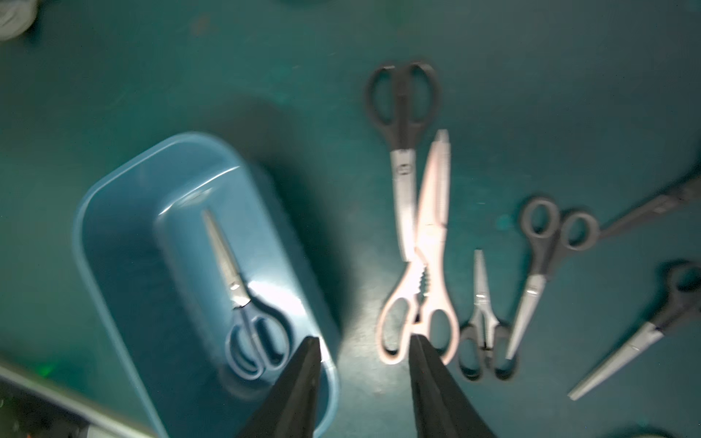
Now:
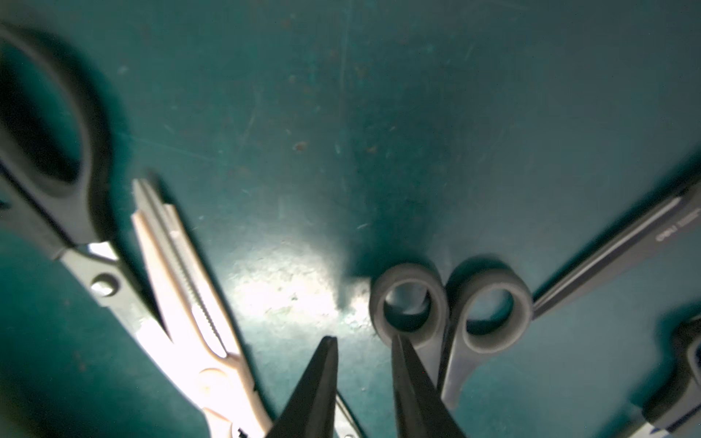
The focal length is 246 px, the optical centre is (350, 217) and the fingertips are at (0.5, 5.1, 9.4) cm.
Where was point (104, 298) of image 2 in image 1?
[400, 175]
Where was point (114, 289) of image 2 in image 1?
[406, 172]
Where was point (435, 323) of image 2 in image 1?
[551, 227]
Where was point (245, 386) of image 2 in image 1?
[441, 241]
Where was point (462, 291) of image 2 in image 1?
[567, 214]
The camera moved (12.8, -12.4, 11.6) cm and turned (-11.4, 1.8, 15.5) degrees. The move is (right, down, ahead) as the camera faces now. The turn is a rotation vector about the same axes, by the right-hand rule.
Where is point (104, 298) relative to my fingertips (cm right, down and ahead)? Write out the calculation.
In image 1: (400, 175)
Lens distortion: small
Without the rotation = (400, 175) rotated by (11.4, -1.8, -15.5) degrees = (374, 111)
Parallax in x = 374 - 104 = 270 px
Pixels from centre = 374 - 350 = 24 px
Depth = (focal length × move right - pixels from centre × move ahead) / parallax = (246 × 12.8 - 24 × 11.6) / 270 = (3148.8 - 278.4) / 270 = 2870.4 / 270 = 10.6 cm
Right of the camera ≈ -10.6 cm
Down from the camera ≈ 3.3 cm
From the fingertips = (right, down, depth) - fingertips = (-10.6, 3.3, 10.6) - (0.5, 5.1, 9.4) = (-11.1, -1.8, 1.2) cm
Between the fingers? no
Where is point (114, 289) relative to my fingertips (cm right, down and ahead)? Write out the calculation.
In image 1: (406, 172)
Lens distortion: small
Without the rotation = (406, 172) rotated by (11.4, -1.8, -15.5) degrees = (380, 106)
Parallax in x = 380 - 114 = 266 px
Pixels from centre = 380 - 350 = 30 px
Depth = (focal length × move right - pixels from centre × move ahead) / parallax = (246 × 12.8 - 30 × 11.6) / 266 = (3148.8 - 348) / 266 = 2800.8 / 266 = 10.5 cm
Right of the camera ≈ -10.1 cm
Down from the camera ≈ 2.9 cm
From the fingertips = (right, down, depth) - fingertips = (-10.1, 2.9, 10.5) - (0.5, 5.1, 9.4) = (-10.6, -2.2, 1.1) cm
Between the fingers? no
